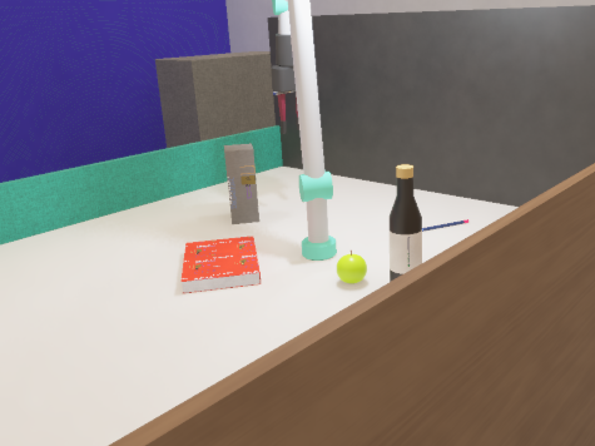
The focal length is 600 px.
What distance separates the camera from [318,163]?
1231 mm

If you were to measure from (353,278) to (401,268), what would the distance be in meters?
0.098

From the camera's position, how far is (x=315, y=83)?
1216 millimetres

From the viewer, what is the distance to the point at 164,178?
179.0cm

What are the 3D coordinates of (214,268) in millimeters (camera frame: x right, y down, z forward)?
(-160, 89, 1205)

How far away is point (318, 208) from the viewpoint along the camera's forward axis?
49.13 inches

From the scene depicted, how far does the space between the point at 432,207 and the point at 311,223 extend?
451 mm

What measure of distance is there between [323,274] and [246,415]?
2.424 feet

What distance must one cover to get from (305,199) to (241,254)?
0.175 metres

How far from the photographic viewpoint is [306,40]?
1.198m

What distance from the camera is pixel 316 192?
1230 mm

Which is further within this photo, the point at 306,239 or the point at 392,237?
the point at 306,239

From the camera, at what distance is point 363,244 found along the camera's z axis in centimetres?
134.2

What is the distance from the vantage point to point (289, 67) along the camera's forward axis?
1409mm

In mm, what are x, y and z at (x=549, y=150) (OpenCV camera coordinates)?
(616, -177, 1426)
